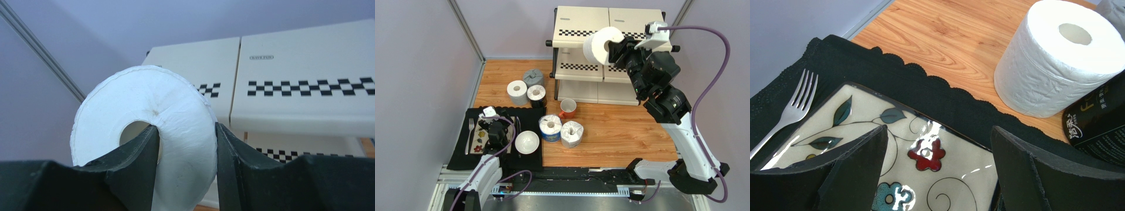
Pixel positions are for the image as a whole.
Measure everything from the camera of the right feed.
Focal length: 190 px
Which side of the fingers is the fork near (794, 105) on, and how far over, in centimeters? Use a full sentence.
The off-center distance of the fork near (794, 105) from the gripper centerline is 17.2 cm left.
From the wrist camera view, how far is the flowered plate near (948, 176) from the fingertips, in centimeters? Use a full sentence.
From the fingertips, the distance to the flowered plate near (948, 176) comes to 7.2 cm.
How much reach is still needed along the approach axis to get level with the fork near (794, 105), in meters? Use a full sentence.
Along the tool axis, the fork near (794, 105) sits beyond the tool tip by 0.061 m.
